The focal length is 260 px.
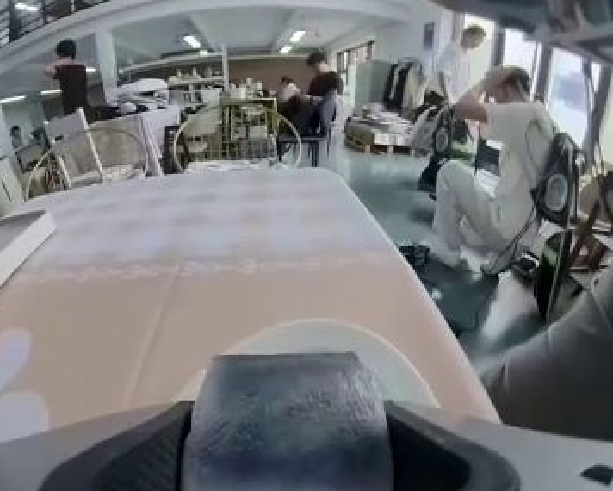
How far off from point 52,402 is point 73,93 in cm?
317.5

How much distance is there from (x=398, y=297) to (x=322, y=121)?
2.633 meters

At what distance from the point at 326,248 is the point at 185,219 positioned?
0.156 metres

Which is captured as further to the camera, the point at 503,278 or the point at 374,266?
the point at 503,278

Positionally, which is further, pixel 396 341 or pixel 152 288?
pixel 152 288

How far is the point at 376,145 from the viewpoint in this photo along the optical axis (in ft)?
12.144

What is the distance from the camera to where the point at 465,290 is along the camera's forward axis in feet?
3.919

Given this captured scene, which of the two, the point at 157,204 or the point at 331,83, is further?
the point at 331,83

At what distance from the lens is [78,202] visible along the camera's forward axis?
0.314 m

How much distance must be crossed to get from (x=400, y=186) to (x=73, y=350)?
2.752 meters

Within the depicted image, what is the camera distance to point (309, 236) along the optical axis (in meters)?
0.240

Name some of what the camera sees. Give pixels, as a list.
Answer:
- small grey block [288,422]
- round white plate [322,343]

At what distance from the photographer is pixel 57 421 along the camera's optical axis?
0.085m

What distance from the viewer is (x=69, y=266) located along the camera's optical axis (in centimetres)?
18.8

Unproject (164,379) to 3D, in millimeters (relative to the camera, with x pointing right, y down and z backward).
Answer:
(-77, 72, -117)

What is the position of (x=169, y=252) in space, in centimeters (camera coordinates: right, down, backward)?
(-12.1, 0.4, -21.1)

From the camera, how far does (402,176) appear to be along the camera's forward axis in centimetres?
284.7

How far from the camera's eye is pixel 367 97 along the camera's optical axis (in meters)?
4.325
